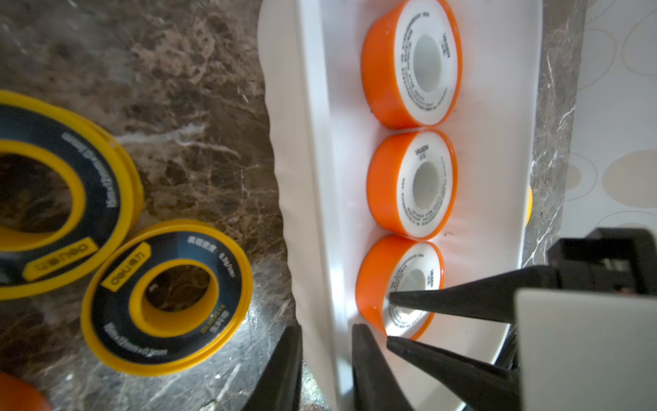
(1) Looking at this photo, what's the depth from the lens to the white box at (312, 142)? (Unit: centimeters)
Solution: Roughly 6.2 cm
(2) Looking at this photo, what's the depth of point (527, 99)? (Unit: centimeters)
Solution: Roughly 14.1 cm
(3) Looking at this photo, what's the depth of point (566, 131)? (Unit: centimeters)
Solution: Roughly 42.3 cm
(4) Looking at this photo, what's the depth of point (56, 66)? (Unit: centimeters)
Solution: Roughly 7.7 cm
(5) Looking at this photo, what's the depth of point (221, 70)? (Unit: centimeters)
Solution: Roughly 10.4 cm
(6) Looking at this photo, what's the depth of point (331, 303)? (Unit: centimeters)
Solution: Roughly 7.2 cm
